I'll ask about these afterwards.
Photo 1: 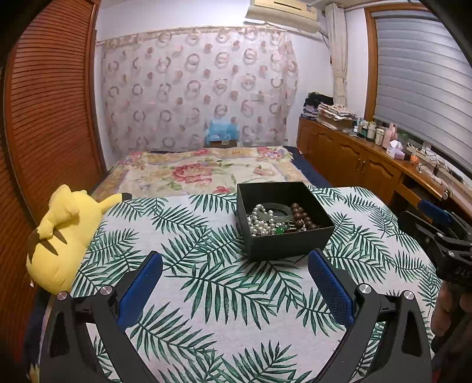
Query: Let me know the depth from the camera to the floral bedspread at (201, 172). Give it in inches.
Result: around 43.9in
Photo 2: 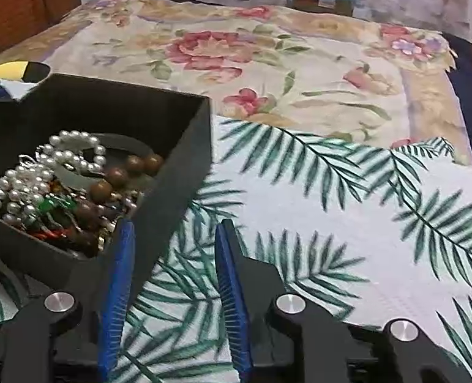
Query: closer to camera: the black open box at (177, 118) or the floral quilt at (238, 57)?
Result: the black open box
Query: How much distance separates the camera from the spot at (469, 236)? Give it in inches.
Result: around 8.6in
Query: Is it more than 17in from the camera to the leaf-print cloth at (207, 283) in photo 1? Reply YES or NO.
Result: NO
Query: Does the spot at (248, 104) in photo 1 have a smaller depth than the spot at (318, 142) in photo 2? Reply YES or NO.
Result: NO
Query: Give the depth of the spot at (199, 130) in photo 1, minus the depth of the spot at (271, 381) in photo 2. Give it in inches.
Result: 74.0in
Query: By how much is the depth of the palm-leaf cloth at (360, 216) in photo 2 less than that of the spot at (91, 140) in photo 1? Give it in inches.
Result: 25.8in
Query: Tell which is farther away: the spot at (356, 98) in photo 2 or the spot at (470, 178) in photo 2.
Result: the spot at (356, 98) in photo 2
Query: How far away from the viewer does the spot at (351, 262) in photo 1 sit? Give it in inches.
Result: around 9.5in
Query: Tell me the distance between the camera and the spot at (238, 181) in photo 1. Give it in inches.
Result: around 40.7in
